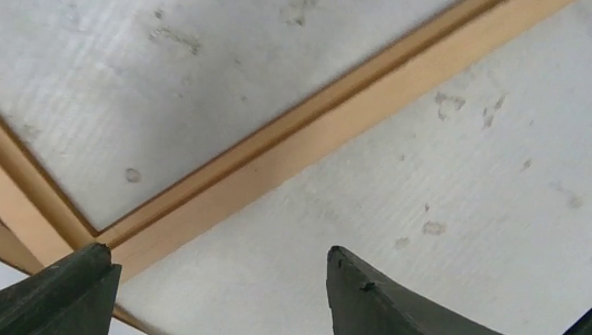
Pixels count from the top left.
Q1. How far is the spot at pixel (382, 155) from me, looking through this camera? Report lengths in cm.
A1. 22.5 cm, roughly.

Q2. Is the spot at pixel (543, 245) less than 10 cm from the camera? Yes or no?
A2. No.

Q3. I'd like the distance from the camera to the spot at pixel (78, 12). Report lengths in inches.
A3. Maybe 7.2 in.

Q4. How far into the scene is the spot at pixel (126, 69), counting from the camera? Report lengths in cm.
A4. It's roughly 19.2 cm from the lens.

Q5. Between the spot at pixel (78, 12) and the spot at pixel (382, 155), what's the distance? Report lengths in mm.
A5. Straight line: 142 mm.

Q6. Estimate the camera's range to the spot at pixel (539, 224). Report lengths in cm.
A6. Roughly 25.3 cm from the viewpoint.

